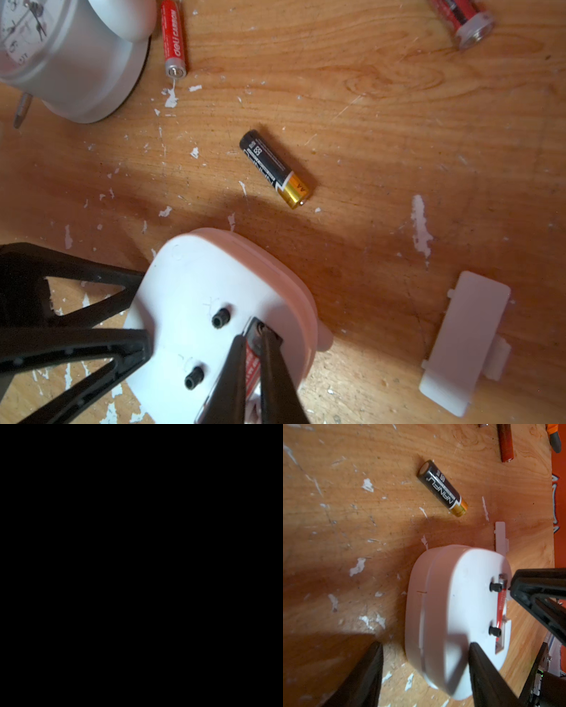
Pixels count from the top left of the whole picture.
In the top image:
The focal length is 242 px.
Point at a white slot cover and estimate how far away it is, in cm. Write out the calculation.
Location: (466, 346)
Edge pixels: (448, 410), (494, 280)
Apparent size = sqrt((494 - 448)^2 + (410 - 280)^2) = 138 px
Real size: about 5.8 cm
Depth = focal length * real size / apparent size = 242 * 5.8 / 138 = 10.2 cm
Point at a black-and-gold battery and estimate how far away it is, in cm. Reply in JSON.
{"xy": [274, 168], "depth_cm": 13.2}
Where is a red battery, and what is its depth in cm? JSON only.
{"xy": [251, 367], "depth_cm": 8.8}
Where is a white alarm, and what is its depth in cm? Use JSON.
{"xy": [201, 284], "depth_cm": 11.1}
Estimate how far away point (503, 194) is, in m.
0.11
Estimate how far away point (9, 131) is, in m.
0.24
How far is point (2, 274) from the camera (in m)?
0.13
